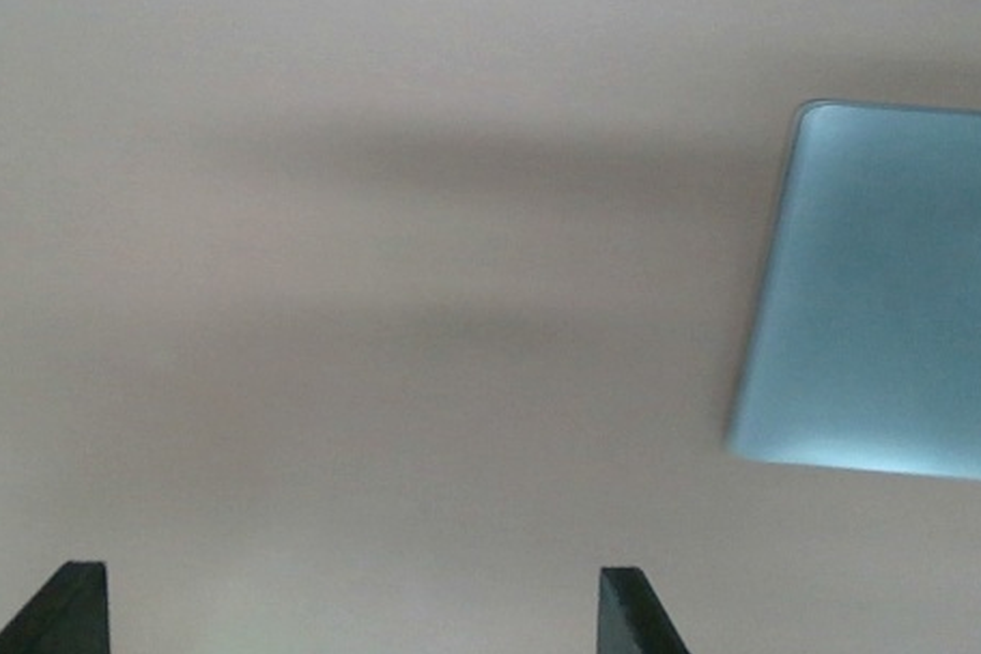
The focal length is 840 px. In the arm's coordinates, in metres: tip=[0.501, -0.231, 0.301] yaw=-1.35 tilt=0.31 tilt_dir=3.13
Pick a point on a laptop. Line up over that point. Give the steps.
Laptop: pixel (921, 345)
Going straight down, the gripper lands at: (428, 168)
Gap right in the picture ≈ 0.272 m
Gap up in the picture ≈ -0.098 m
Picture right, in the arm's axes = (cos(yaw), sin(yaw)) = (cos(-1.35), sin(-1.35)) = (0.219, -0.976)
Picture up, in the arm's axes = (-sin(yaw), cos(yaw)) = (0.976, 0.219)
Move = gap right × picture right + gap up × picture up = 0.272 × (0.219, -0.976) + (-0.098) × (0.976, 0.219) = (-0.036, -0.287) m
Goal = tip + move = (0.501, -0.231) + (-0.036, -0.287) = (0.465, -0.518) m
Distance to move = √((-0.036)² + (-0.287)²) = 0.289 m
Lined up before the move (within 0.02 m)? 0.289 ≥ 0.02, so no
